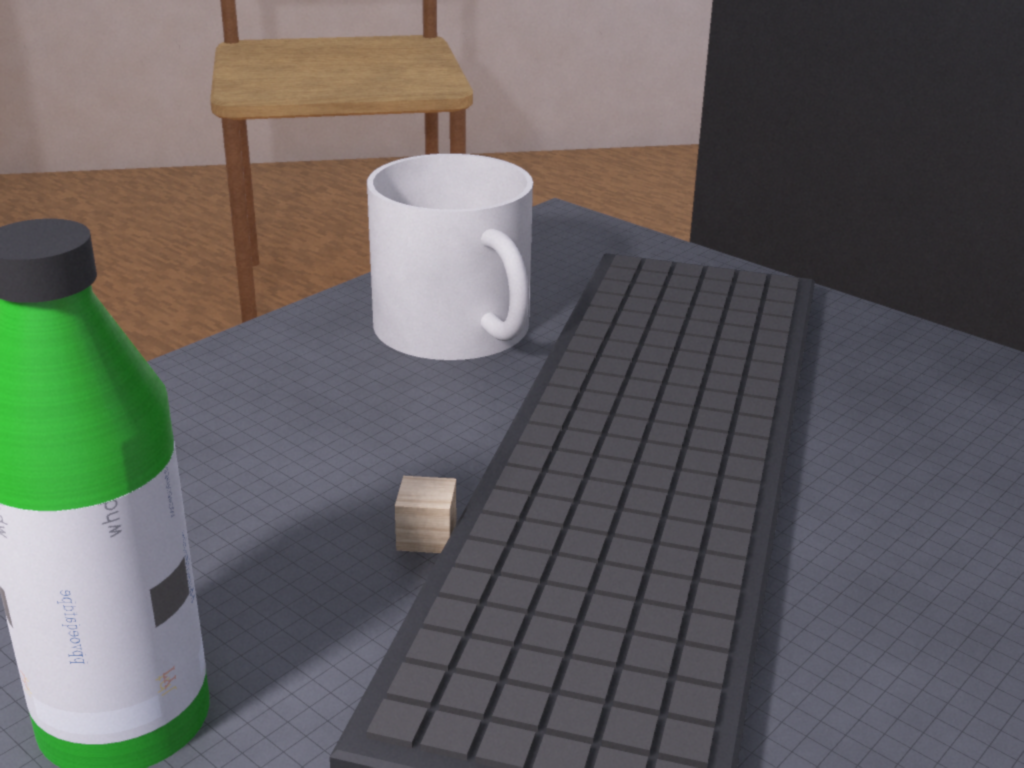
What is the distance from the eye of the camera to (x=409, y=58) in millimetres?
2260

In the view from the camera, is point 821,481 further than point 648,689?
Yes

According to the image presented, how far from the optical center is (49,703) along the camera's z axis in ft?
1.310

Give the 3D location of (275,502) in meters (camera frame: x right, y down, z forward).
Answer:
(-0.106, 0.053, 0.552)

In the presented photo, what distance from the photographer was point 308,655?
1.526 feet

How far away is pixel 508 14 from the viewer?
303.8cm

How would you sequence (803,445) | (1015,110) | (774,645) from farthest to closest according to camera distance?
(1015,110) → (803,445) → (774,645)

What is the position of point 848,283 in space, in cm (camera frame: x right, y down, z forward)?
(26.9, -8.0, 98.5)

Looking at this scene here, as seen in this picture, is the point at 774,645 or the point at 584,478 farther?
the point at 584,478

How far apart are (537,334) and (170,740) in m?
0.345

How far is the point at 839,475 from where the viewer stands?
0.579 meters

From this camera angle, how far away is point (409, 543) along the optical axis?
520 millimetres

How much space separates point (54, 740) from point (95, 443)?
12.0 centimetres

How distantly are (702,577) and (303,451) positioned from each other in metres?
0.209

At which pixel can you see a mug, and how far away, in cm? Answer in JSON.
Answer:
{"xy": [450, 255], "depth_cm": 64.1}

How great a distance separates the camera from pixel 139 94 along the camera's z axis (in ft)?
9.753

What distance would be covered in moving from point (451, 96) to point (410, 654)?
5.658 feet

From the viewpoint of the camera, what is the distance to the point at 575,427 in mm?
580
